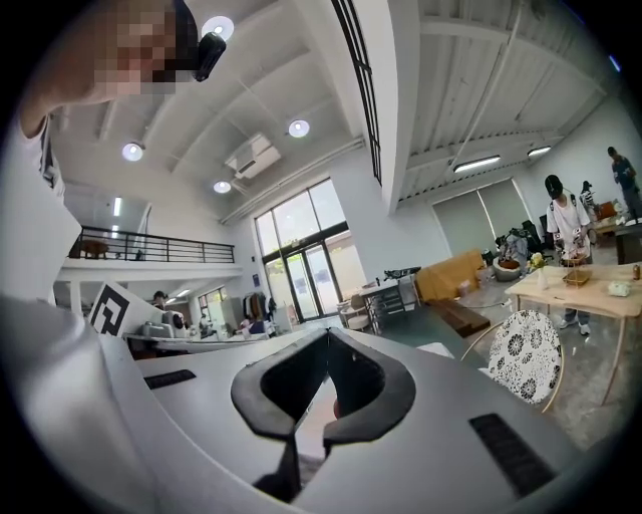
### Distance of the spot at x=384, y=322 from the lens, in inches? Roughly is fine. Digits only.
103

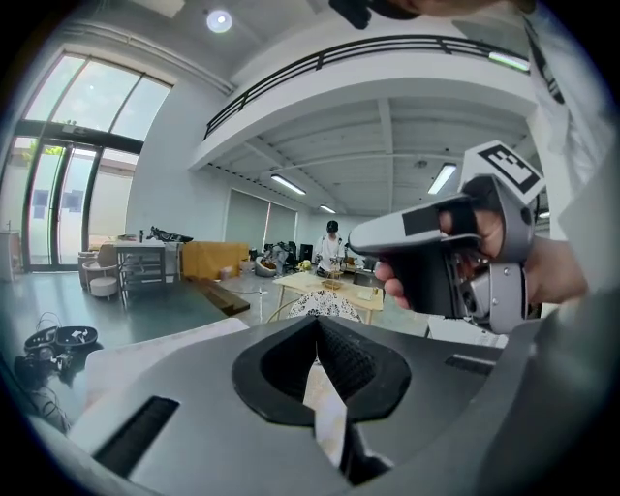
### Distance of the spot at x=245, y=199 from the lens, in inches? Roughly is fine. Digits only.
150

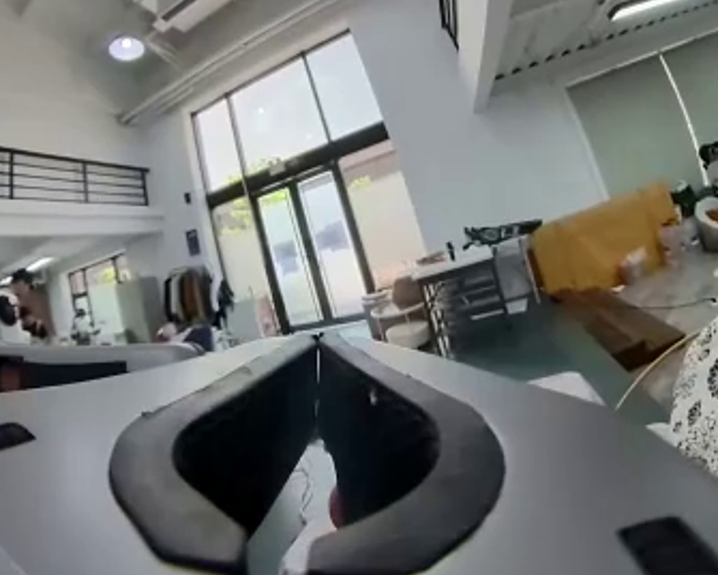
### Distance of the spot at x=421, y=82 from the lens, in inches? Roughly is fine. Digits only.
134

